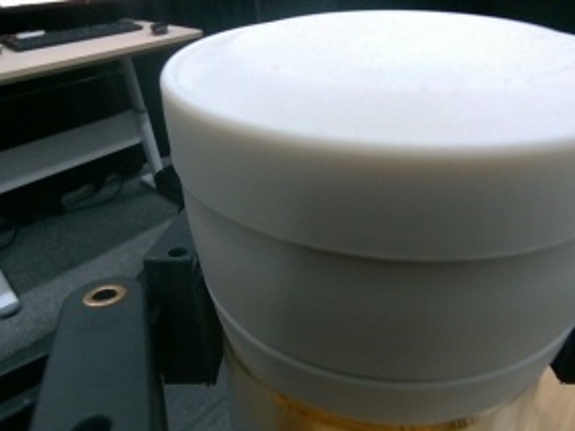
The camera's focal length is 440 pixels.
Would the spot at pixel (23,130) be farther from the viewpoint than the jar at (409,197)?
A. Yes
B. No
A. Yes
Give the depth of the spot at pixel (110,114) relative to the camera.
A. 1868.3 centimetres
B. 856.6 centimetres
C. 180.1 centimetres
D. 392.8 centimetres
C. 180.1 centimetres
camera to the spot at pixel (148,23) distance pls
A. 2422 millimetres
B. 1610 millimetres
B. 1610 millimetres
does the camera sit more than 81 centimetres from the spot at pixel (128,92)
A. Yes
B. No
A. Yes
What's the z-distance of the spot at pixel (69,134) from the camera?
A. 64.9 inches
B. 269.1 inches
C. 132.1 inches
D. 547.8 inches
A. 64.9 inches
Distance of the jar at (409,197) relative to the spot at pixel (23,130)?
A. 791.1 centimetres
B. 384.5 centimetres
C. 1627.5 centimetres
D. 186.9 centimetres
D. 186.9 centimetres
